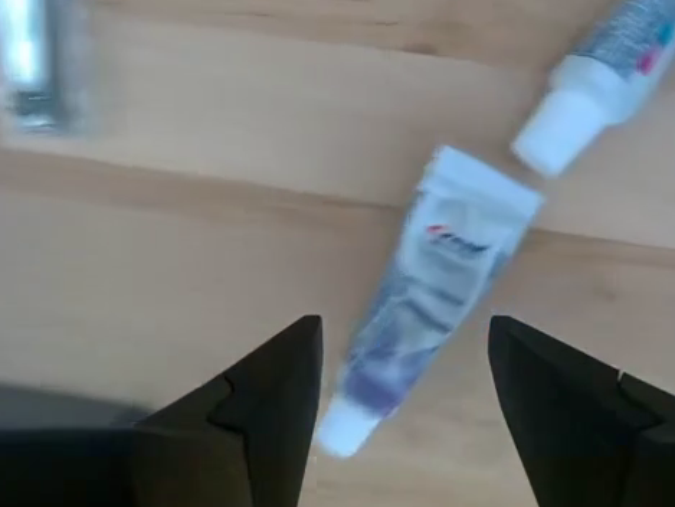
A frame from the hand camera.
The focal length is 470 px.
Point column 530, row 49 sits 132 mm from the camera.
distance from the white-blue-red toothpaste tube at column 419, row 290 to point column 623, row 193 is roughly 69 mm
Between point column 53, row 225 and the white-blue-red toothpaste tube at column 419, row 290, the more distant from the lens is point column 53, row 225.
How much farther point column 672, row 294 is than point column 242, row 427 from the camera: 77 mm.
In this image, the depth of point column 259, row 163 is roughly 153 mm.
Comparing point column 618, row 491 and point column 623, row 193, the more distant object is point column 623, row 193.
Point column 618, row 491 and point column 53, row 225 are 182 mm apart.
